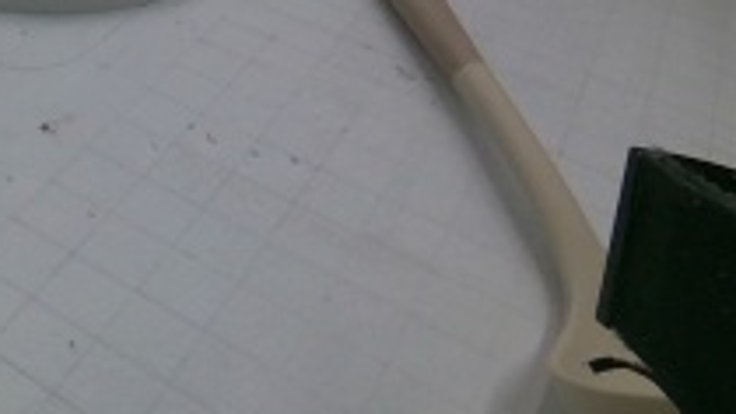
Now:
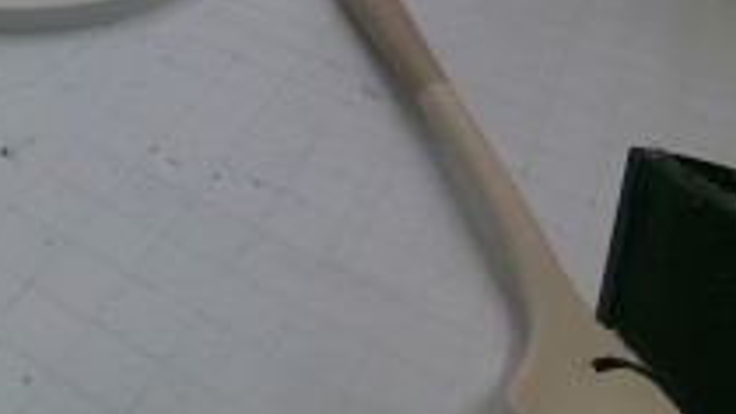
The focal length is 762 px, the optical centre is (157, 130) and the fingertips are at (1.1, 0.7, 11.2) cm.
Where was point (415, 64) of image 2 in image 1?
[450, 46]
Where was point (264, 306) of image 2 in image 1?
[303, 278]
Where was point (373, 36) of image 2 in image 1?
[407, 19]
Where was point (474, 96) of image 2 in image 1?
[510, 77]
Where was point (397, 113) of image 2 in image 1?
[432, 94]
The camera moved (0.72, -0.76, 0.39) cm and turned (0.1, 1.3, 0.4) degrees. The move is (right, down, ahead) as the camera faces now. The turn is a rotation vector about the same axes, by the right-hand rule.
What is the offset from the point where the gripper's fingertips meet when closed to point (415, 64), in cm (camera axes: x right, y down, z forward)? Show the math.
In image 1: (450, 46)
Lens distortion: small
With the camera's turn undone = (450, 46) rotated by (-0.1, -1.3, -0.4) degrees = (430, 46)
Parallax in y = 46 − 64 = -18 px
Pixels from centre = 46 − 130 = -84 px
Depth = (focal length × move down − pixels from centre × move ahead) ÷ parallax = (762 × (-0.76) − (-84) × 0.39) ÷ (-18) = (-579.12 − (-32.76)) ÷ (-18) = -546.36 ÷ (-18) = 30.4 cm
Right of the camera = (x − centre x) × depth ÷ focal length = (415 − 157) × 30.4 ÷ 762 = 10.3 cm
Down from the camera = (y − centre y) × depth ÷ focal length = (64 − 130) × 30.4 ÷ 762 = -2.6 cm
Offset = (right, down, depth) − fingertips = (10.3, -2.6, 30.4) − (1.1, 0.7, 11.2) = (9.2, -3.3, 19.2) cm
Would closing now pinch that exact spot? no
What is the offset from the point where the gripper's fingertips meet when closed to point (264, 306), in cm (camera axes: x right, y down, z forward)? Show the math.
In image 1: (303, 278)
Lens distortion: small
With the camera's turn undone = (303, 278) rotated by (-0.1, -1.3, -0.4) degrees = (286, 278)
Parallax in y = 278 − 306 = -28 px
Pixels from centre = 278 − 130 = 148 px
Depth = (focal length × move down − pixels from centre × move ahead) ÷ parallax = (762 × (-0.76) − 148 × 0.39) ÷ (-28) = (-579.12 − 57.72) ÷ (-28) = -636.84 ÷ (-28) = 22.7 cm
Right of the camera = (x − centre x) × depth ÷ focal length = (264 − 157) × 22.7 ÷ 762 = 3.2 cm
Down from the camera = (y − centre y) × depth ÷ focal length = (306 − 130) × 22.7 ÷ 762 = 5.2 cm
Offset = (right, down, depth) − fingertips = (3.2, 5.2, 22.7) − (1.1, 0.7, 11.2) = (2.1, 4.5, 11.5) cm
Would closing now pinch that exact spot? no
